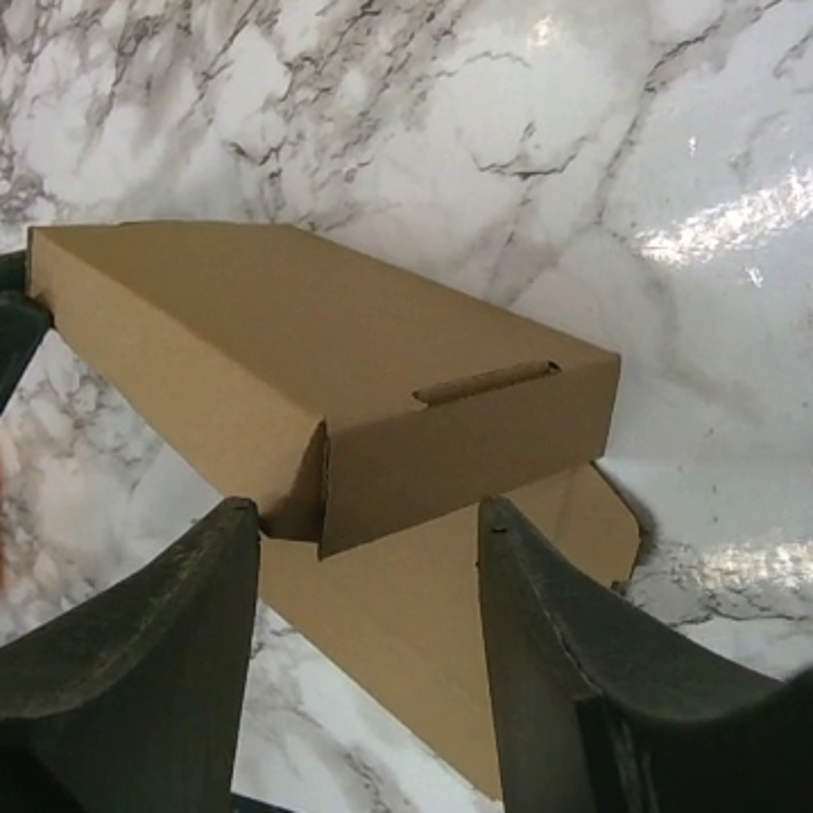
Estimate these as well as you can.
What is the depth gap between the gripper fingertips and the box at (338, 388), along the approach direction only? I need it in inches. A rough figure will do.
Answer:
I'd say 1 in.
